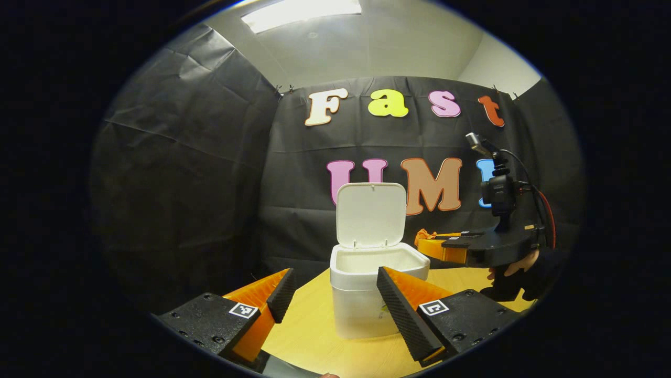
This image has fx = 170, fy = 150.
Please compare pixel (x=398, y=306) and pixel (x=435, y=122) and say which is nearer to the camera.
Answer: Pixel (x=398, y=306).
Which one is closer to the lens, pixel (x=360, y=234) or pixel (x=443, y=110), in this image?
Answer: Pixel (x=360, y=234).
Compute the depth of pixel (x=385, y=157) in camera coordinates.
Answer: 0.784 meters.
Estimate the distance from the camera to pixel (x=419, y=180).
Answer: 0.718 meters.
